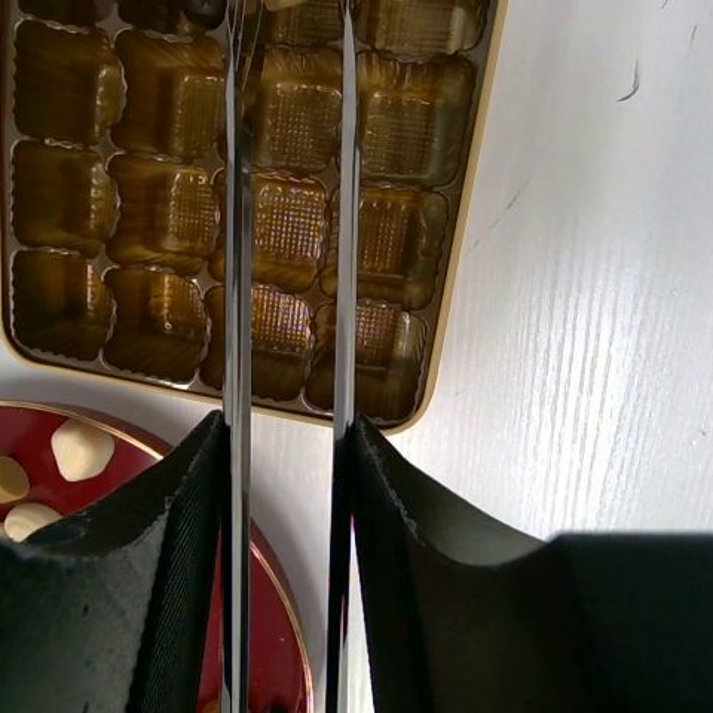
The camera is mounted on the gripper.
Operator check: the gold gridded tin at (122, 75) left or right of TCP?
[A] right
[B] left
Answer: [B]
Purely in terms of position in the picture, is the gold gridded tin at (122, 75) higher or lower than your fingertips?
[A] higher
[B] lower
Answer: [A]
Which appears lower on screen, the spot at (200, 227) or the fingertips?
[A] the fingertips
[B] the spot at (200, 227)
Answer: [A]
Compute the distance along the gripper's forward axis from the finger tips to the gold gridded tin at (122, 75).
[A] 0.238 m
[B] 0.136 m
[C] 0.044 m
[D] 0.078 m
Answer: [B]
